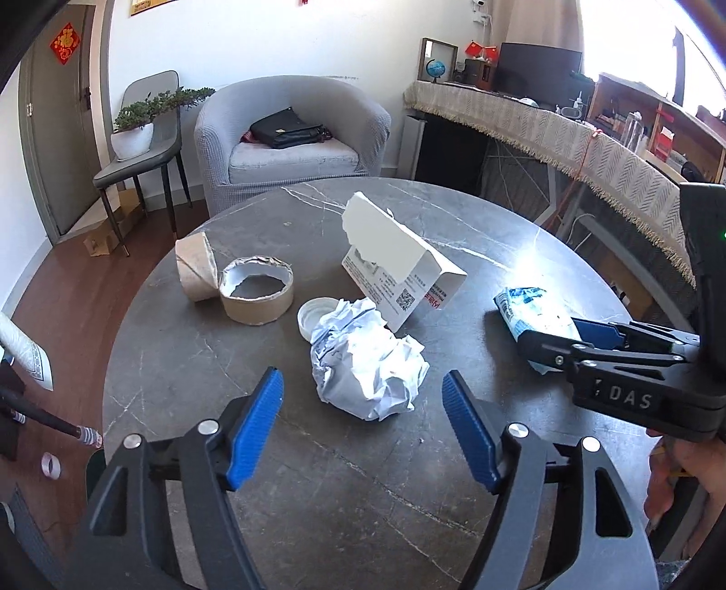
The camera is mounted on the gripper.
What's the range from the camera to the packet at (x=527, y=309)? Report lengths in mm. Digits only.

170

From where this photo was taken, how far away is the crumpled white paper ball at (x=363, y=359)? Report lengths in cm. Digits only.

11.8

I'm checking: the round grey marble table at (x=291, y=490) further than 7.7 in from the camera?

no

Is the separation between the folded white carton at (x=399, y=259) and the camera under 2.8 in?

no

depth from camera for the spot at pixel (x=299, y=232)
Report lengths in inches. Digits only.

9.5

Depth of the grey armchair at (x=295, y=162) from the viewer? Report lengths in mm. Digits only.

867

